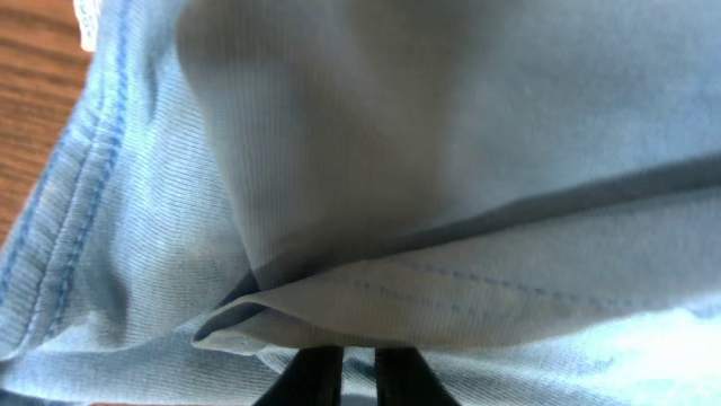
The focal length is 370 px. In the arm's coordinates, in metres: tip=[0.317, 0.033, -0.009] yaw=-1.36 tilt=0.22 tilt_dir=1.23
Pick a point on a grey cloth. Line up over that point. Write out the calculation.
Grey cloth: pixel (424, 167)
Where the gripper would land: (358, 333)
Offset right in the image ≈ 0.013 m
Offset up in the image ≈ 0.042 m
Image right, in the arm's axes = (cos(yaw), sin(yaw)) = (cos(-1.36), sin(-1.36)) = (0.209, -0.978)
Image up, in the arm's axes = (-sin(yaw), cos(yaw)) = (0.978, 0.209)
Move = offset right × image right + offset up × image up = 0.013 × (0.209, -0.978) + 0.042 × (0.978, 0.209) = (0.044, -0.004) m
Target = tip + move = (0.317, 0.033) + (0.044, -0.004) = (0.361, 0.029) m
Distance to move = √(0.044² + (-0.004)²) = 0.044 m
Already lined up (within 0.02 m)? 0.044 ≥ 0.02, so no
